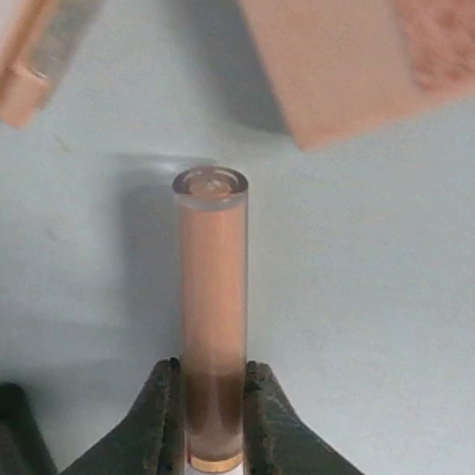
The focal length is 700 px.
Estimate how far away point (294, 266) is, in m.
0.14
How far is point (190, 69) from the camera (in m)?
0.12
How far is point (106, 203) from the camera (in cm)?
13.1
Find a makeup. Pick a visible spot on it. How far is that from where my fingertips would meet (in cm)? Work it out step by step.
Where the fingertips would meet: at (216, 375), depth ≈ 14.9 cm
Makeup: at (208, 190), depth ≈ 11.7 cm
Forward = object depth - fingertip depth = 11.7 - 14.9 = -3.2 cm
Right of the fingertips ≈ -0.1 cm
Down from the fingertips ≈ -3.5 cm
Straight-line distance = √(forward² + right² + down²) = √((-3.2)² + (-0.1)² + (-3.5)²) = 4.7 cm
